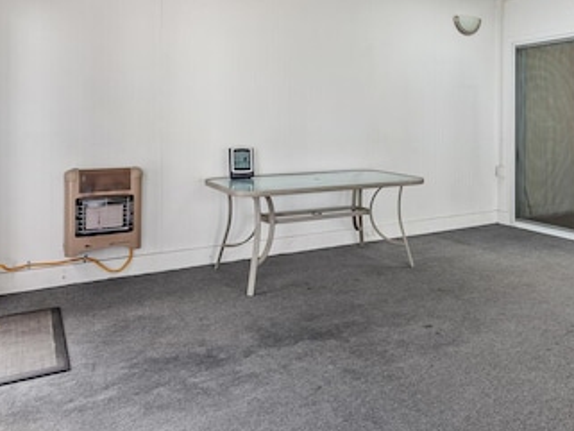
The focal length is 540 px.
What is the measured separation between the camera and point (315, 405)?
231cm

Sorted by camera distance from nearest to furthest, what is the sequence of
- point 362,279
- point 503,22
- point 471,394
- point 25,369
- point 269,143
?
point 471,394 < point 25,369 < point 362,279 < point 269,143 < point 503,22

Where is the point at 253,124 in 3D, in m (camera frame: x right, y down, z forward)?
(-0.27, -0.80, 4.70)

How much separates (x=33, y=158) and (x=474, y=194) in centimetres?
425

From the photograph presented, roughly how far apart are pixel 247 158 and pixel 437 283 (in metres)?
1.88

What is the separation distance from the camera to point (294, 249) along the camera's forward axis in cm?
498

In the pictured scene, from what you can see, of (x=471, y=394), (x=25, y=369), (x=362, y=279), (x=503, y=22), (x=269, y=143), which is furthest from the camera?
(x=503, y=22)

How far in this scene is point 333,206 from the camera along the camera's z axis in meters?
5.07

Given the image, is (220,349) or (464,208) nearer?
(220,349)

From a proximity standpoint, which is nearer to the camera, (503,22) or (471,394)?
(471,394)

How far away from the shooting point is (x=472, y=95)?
5.67 meters

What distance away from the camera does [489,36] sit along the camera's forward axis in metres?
5.67

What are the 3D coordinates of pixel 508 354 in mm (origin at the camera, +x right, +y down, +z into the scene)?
(1120, 702, 2621)

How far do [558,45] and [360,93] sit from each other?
215cm

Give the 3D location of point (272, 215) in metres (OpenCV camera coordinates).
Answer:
(-0.08, -0.01, 3.98)

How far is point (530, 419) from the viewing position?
2053 millimetres

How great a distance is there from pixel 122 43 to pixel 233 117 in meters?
1.00

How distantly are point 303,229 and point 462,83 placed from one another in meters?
2.44

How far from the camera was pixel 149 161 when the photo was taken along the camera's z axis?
438 cm

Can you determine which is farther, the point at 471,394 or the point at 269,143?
the point at 269,143

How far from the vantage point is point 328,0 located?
484 centimetres

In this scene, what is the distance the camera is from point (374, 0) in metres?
5.05

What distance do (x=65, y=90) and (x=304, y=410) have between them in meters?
2.98
